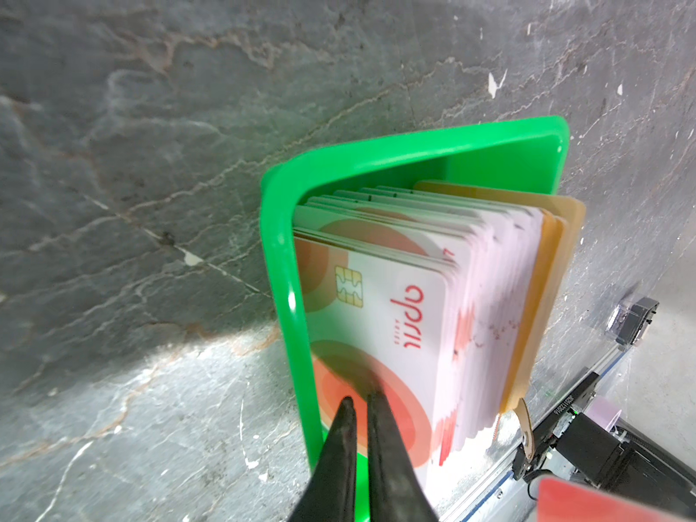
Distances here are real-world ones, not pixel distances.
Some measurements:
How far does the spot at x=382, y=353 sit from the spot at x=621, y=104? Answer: Approximately 0.227 m
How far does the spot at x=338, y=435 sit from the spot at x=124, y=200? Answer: Approximately 0.076 m
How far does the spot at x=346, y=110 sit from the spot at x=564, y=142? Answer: Approximately 0.067 m
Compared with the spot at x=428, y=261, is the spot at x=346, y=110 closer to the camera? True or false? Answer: False
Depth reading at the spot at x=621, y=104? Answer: Approximately 0.177 m
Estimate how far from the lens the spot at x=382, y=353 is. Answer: Approximately 0.085 m
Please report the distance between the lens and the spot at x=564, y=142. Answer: Approximately 0.083 m
